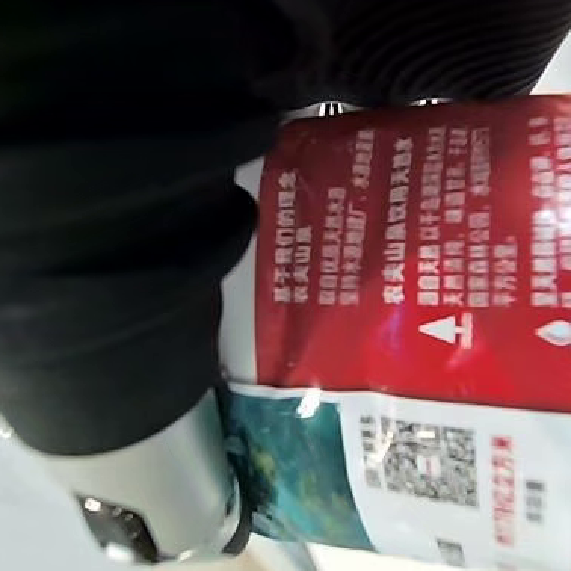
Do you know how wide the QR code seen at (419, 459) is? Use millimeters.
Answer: 15
